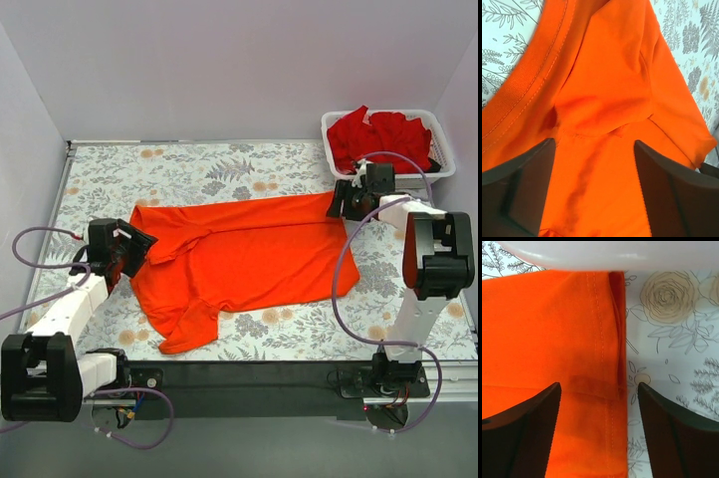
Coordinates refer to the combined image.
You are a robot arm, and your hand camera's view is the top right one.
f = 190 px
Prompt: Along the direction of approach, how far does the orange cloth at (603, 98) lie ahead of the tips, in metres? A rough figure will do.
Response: 0.09

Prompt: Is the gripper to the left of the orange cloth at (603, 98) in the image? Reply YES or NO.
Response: YES

